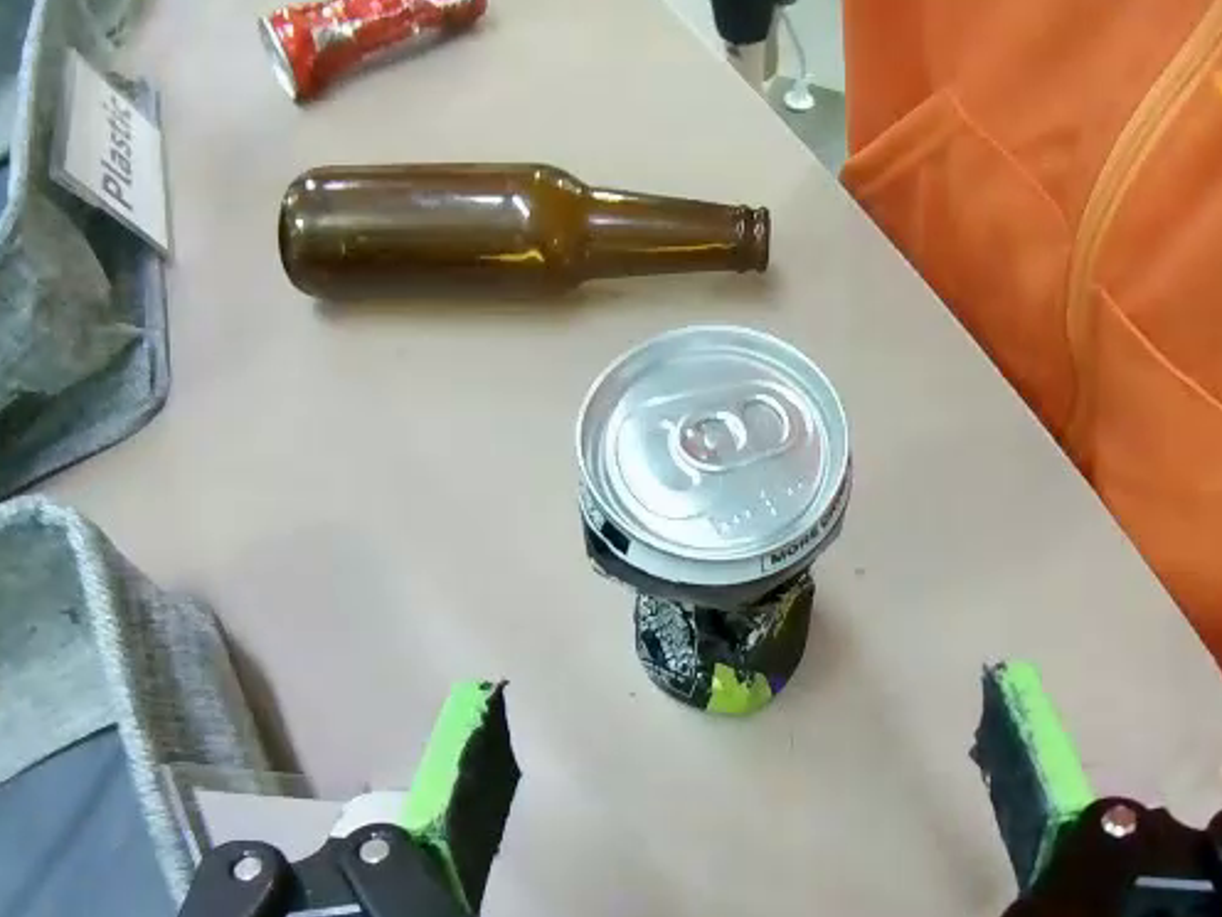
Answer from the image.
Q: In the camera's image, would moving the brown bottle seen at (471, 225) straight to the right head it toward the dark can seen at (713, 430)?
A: yes
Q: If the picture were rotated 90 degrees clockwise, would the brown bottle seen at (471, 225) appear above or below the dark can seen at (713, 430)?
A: above
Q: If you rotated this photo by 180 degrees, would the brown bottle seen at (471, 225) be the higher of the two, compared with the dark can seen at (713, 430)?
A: no
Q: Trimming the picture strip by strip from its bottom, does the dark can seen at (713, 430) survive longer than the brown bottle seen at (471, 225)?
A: no
